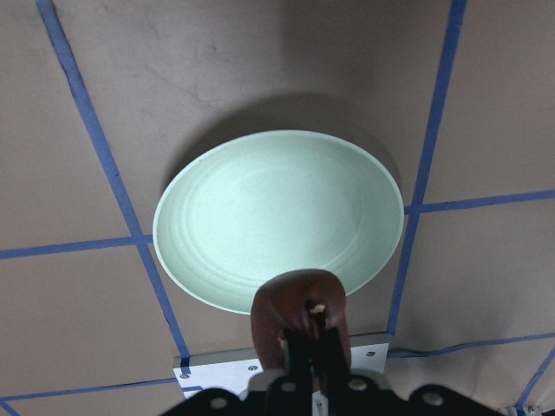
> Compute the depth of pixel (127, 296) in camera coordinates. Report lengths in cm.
38.7
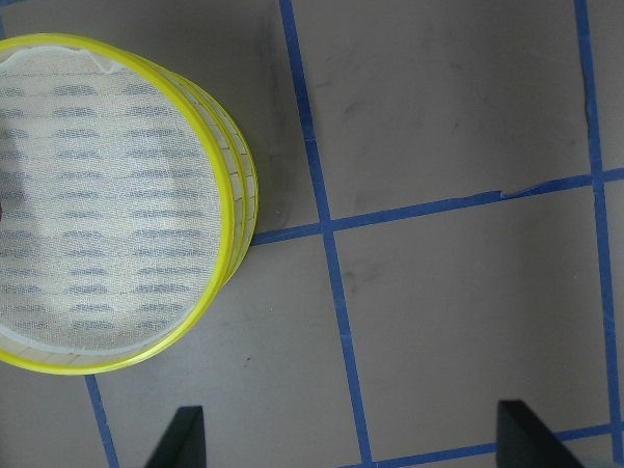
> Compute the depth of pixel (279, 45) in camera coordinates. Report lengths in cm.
39.7
